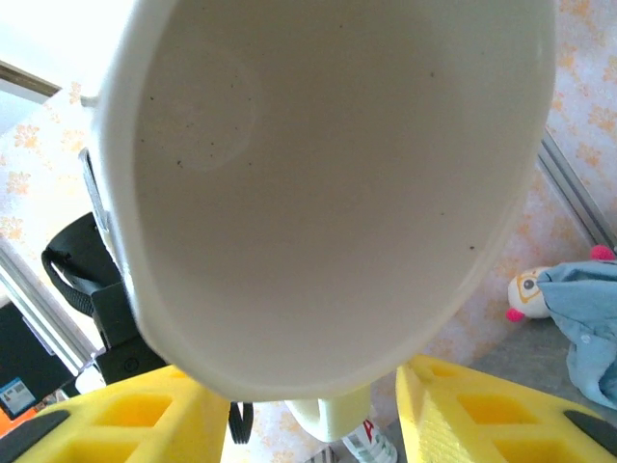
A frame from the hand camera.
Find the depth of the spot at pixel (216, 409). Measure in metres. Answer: 0.081 metres.
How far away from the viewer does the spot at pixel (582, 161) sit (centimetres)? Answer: 71.0 centimetres.
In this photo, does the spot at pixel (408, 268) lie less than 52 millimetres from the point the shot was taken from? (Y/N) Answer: N.
